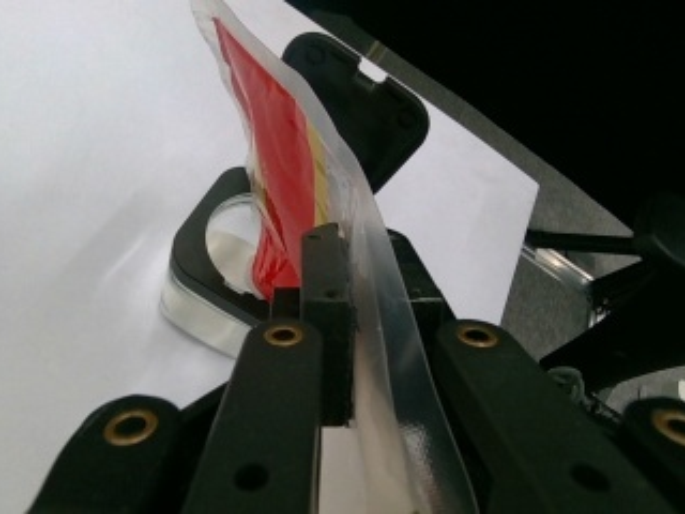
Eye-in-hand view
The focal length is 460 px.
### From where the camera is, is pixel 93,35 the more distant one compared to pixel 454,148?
No

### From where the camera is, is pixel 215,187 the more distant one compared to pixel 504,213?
No

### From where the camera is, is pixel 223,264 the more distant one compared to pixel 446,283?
No

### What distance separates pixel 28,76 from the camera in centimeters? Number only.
29.8

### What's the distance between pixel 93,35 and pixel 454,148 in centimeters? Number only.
32.0

